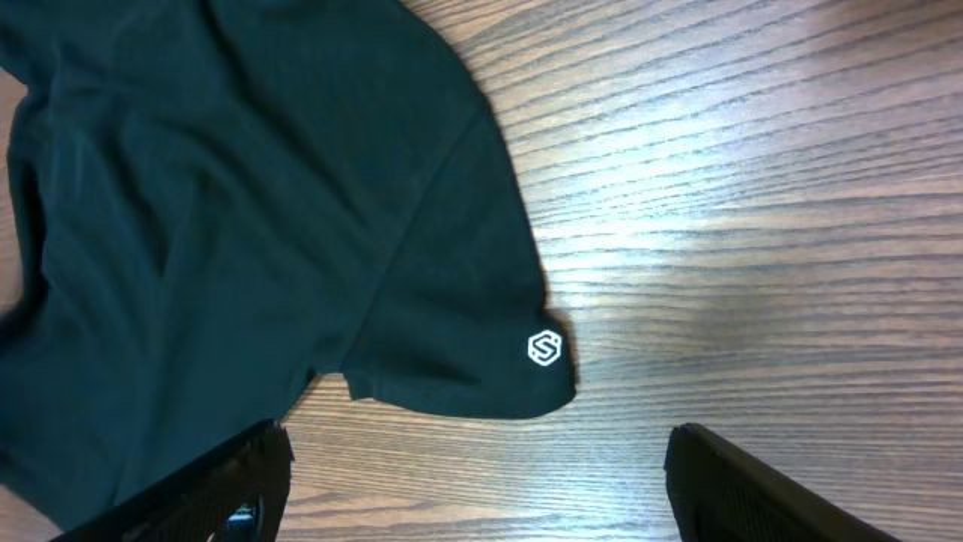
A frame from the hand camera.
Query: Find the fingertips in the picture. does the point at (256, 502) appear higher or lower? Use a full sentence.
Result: In the picture, the point at (256, 502) appears lower than the fingertips.
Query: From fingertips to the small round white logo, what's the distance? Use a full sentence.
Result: Right now, the small round white logo is 0.183 meters from the gripper tips.
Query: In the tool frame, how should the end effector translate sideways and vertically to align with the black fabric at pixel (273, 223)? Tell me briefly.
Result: Shift 0.144 meters to the left and 0.041 meters down.
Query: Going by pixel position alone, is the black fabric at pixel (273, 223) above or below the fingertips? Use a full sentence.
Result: In the picture, the black fabric at pixel (273, 223) is above the fingertips.
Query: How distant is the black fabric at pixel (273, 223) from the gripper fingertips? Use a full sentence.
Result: The separation between the fingertips and the black fabric measures 0.290 meters.
